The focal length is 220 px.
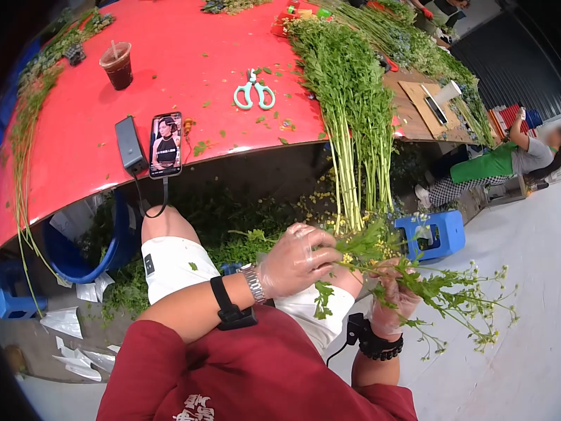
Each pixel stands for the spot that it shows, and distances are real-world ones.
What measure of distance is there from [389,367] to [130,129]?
706mm

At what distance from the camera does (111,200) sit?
0.64 metres

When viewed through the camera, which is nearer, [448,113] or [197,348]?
[197,348]

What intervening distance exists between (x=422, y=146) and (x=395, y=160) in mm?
505

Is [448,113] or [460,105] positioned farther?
[460,105]

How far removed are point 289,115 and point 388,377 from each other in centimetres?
65.4

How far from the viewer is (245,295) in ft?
1.03

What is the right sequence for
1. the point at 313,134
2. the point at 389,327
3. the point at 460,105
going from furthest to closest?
the point at 460,105 > the point at 313,134 > the point at 389,327

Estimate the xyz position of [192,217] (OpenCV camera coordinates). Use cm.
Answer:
(-45.0, 3.3, 103.8)

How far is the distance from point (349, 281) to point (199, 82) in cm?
78.1

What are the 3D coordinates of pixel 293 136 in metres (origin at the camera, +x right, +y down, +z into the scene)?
(0.028, -0.181, 0.510)

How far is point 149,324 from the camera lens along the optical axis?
0.774ft

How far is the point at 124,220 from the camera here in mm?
691

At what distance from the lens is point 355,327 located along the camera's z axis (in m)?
0.33

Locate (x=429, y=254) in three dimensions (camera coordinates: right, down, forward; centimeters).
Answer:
(105.8, 31.1, 125.5)

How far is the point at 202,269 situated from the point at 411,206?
5.762ft

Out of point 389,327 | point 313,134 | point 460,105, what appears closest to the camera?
point 389,327

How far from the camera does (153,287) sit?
437mm

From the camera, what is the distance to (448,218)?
1.12m

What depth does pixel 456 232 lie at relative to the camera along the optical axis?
1.14m

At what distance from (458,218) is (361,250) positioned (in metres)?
1.44

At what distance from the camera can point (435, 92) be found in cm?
87.8

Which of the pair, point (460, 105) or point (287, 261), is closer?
point (287, 261)
